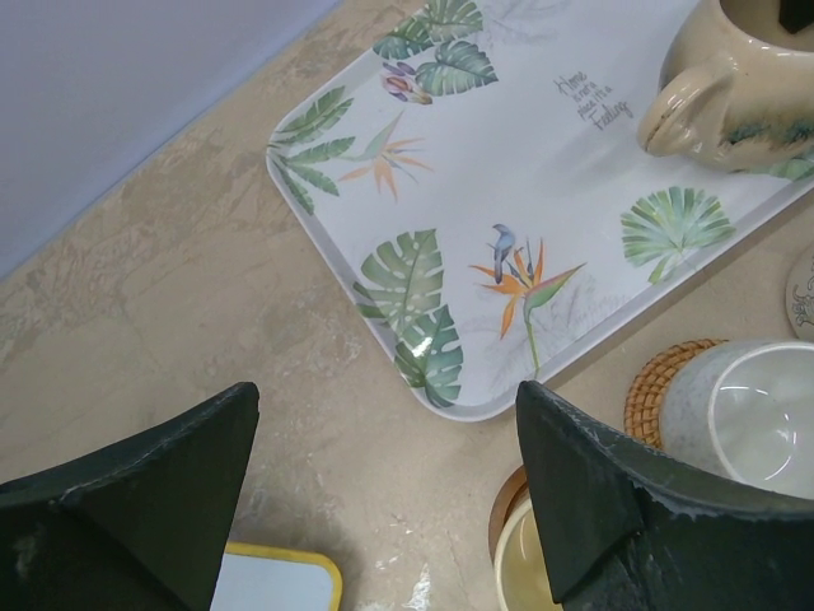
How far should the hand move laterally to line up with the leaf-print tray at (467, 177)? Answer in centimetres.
Right by 5.2 cm.
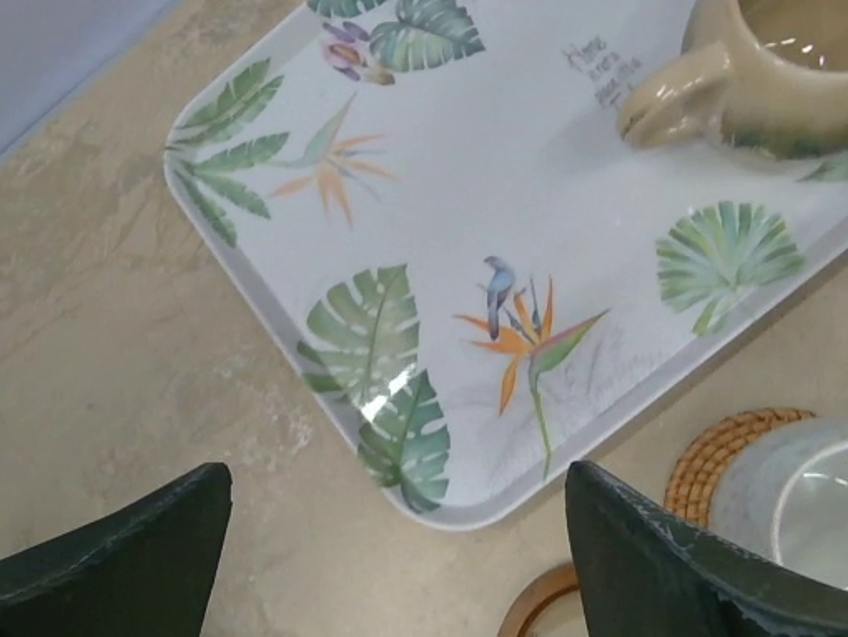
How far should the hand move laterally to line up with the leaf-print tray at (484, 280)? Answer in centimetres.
Right by 3.8 cm.
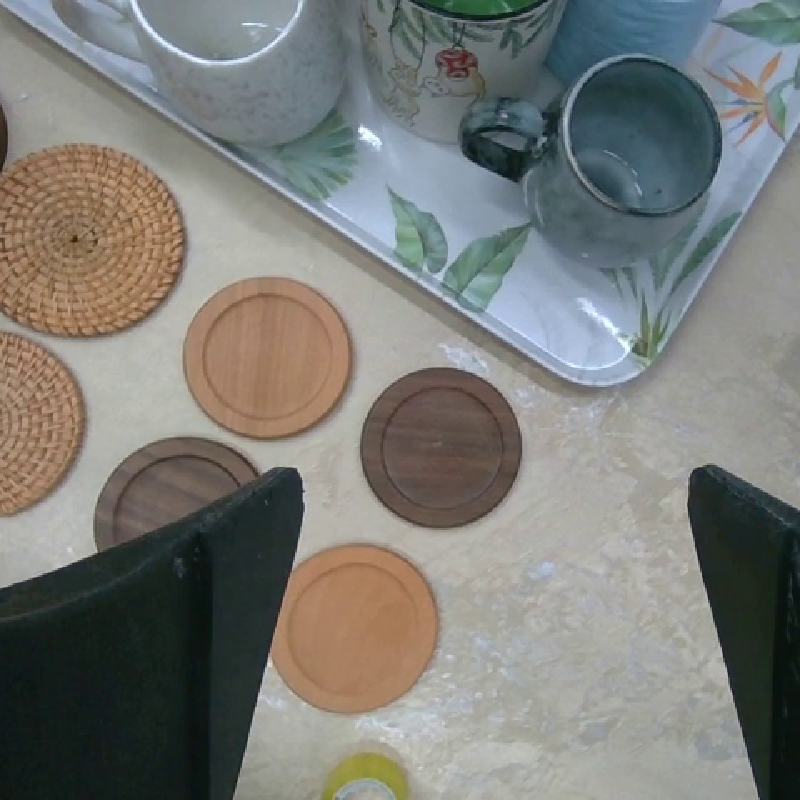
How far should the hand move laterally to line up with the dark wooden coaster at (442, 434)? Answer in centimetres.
Left by 3.1 cm.
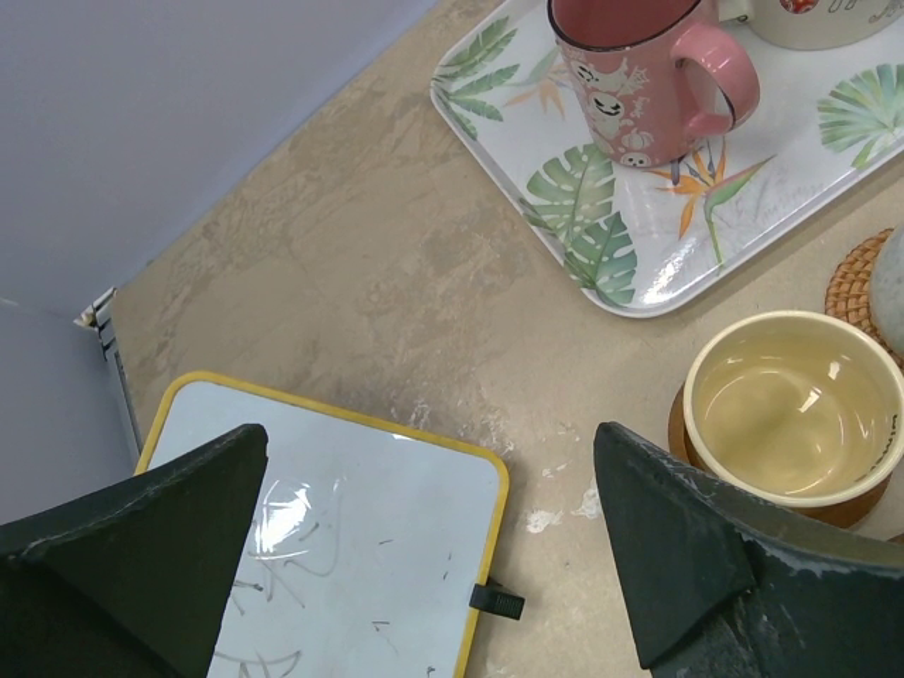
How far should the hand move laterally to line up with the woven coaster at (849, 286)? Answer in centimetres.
Right by 23.3 cm.
